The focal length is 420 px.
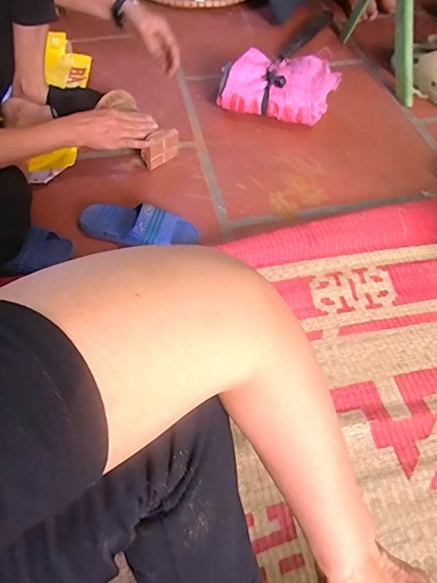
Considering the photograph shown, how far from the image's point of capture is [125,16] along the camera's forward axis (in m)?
0.832

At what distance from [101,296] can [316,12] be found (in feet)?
4.384

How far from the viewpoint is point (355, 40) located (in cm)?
117.9

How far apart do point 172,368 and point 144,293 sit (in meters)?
0.034

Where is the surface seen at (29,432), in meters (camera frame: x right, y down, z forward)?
(-0.058, 0.043, 0.130)

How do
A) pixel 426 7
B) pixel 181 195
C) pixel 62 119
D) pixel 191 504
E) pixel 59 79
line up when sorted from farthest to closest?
pixel 426 7, pixel 59 79, pixel 181 195, pixel 62 119, pixel 191 504

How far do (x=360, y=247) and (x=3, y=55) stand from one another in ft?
2.521

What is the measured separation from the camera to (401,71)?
957mm

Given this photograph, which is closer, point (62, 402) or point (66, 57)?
point (62, 402)

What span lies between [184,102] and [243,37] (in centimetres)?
39.1

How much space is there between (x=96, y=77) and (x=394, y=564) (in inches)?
45.21

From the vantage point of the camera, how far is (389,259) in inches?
29.25

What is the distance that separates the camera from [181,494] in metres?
0.254

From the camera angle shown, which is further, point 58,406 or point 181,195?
point 181,195

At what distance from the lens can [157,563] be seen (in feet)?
0.931

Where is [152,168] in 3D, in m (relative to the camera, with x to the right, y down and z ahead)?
(-0.135, -0.252, 0.858)

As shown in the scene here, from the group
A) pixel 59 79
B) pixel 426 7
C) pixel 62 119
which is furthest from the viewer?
pixel 426 7

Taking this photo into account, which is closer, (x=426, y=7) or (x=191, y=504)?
(x=191, y=504)

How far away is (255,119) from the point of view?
94.6cm

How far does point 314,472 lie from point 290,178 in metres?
0.690

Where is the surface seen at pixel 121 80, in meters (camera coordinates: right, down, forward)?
(-0.244, -0.529, 1.044)

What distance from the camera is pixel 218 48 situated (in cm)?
113.0

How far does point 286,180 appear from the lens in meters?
0.855
